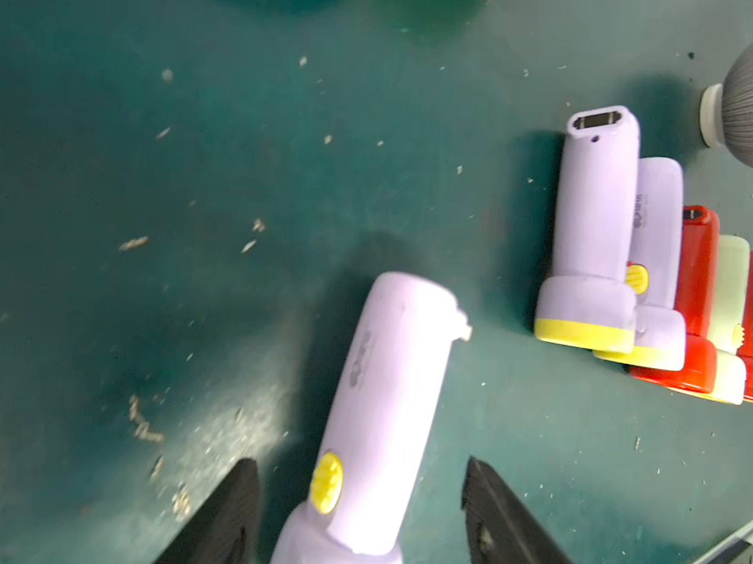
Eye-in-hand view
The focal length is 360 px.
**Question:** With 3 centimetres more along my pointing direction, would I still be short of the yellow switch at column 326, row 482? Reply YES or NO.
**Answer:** NO

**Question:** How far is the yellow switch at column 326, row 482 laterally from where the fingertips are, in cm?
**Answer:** 1.2 left

